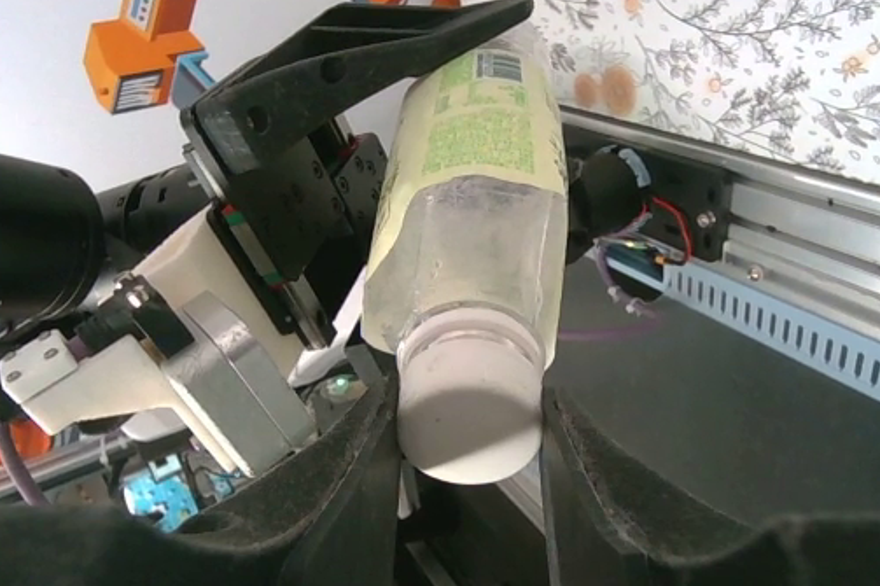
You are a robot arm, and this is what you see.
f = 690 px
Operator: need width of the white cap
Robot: 2.8 cm, roughly.
